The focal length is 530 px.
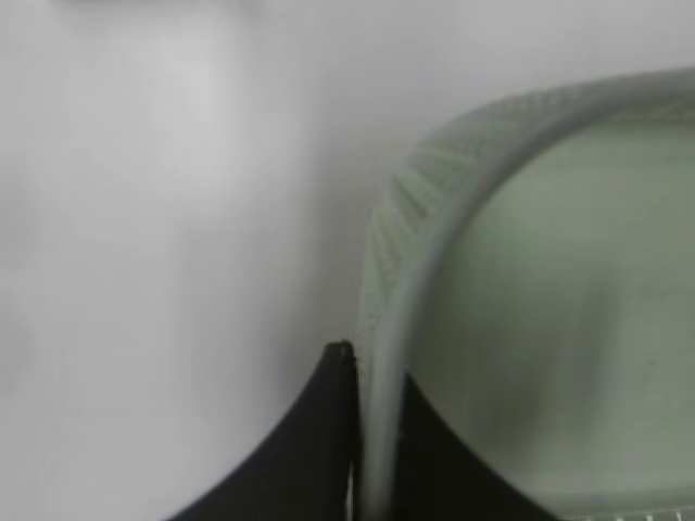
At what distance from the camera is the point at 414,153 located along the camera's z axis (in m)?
0.215

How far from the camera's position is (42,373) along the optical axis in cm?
21.6

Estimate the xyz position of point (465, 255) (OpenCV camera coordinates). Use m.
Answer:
(0.039, 0.004, 0.178)

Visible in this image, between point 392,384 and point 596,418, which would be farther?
point 596,418

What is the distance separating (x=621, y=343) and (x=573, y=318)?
21 millimetres

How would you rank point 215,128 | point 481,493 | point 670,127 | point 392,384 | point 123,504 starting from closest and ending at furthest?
point 481,493
point 392,384
point 670,127
point 215,128
point 123,504

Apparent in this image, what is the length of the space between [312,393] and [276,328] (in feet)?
0.441

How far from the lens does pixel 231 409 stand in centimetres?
23.2

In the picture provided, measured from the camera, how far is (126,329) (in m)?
0.216

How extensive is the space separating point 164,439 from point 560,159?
0.634ft

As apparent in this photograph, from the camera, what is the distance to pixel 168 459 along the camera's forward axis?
9.18 inches

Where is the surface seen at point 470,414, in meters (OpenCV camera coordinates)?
(0.043, 0.059, 0.186)

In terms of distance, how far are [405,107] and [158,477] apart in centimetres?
18.9

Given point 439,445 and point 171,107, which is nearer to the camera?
point 439,445

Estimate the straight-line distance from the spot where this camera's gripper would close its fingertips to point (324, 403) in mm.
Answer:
32

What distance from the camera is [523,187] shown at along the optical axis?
0.577 feet

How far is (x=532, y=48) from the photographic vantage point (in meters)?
0.210

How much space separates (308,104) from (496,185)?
7.8 centimetres

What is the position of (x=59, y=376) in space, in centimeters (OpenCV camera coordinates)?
(-11.6, 5.4, 21.7)

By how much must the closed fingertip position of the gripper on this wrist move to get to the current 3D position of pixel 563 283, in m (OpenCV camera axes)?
(0.070, -0.021, 0.062)

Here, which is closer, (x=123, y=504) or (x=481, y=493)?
(x=481, y=493)

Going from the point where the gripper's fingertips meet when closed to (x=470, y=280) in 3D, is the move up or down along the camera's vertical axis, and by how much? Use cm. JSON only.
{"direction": "up", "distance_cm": 2.3}

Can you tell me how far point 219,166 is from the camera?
20.6cm

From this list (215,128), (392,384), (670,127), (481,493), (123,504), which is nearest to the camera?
(481,493)

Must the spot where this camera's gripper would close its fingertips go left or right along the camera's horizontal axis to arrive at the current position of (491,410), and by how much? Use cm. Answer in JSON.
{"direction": "right", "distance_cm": 4.7}

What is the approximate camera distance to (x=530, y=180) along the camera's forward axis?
17.6 cm

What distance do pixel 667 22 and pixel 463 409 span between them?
0.564ft
